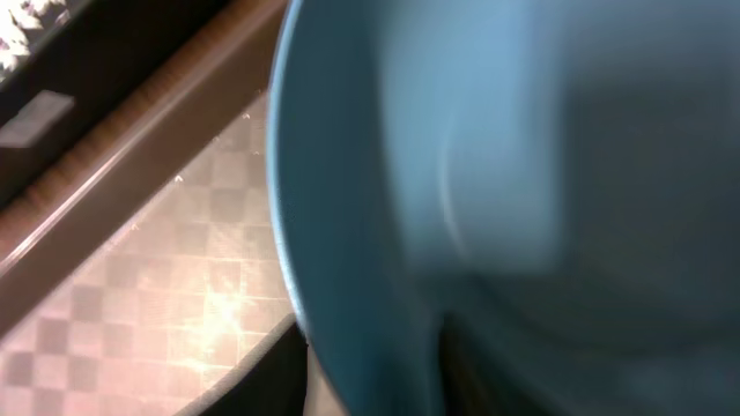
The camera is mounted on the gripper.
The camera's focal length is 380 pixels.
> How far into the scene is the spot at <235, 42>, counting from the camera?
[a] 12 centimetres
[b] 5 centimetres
[a] 12 centimetres
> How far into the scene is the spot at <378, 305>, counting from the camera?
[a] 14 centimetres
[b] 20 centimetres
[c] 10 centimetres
[c] 10 centimetres
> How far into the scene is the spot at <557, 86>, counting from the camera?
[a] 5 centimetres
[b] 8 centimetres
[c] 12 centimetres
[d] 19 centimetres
[c] 12 centimetres
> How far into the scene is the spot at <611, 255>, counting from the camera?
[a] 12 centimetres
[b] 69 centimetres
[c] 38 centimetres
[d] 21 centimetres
[a] 12 centimetres
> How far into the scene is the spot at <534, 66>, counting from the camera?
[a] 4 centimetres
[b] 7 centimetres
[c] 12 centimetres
[c] 12 centimetres
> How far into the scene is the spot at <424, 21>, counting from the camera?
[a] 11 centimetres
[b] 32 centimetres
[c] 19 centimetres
[a] 11 centimetres
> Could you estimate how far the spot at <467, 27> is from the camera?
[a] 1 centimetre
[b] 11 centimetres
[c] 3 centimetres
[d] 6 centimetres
[b] 11 centimetres
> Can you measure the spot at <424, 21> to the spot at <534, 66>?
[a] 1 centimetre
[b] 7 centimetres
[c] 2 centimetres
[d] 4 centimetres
[d] 4 centimetres
